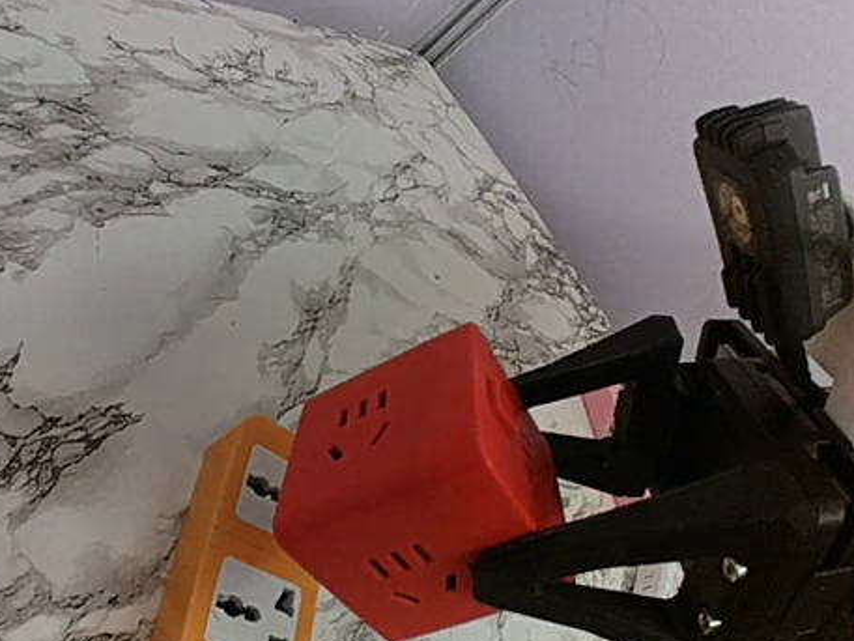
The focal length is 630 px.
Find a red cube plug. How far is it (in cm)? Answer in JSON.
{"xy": [423, 464], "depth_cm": 13.9}
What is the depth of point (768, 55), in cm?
56.6
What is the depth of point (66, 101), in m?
0.286
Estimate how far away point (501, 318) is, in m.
0.509
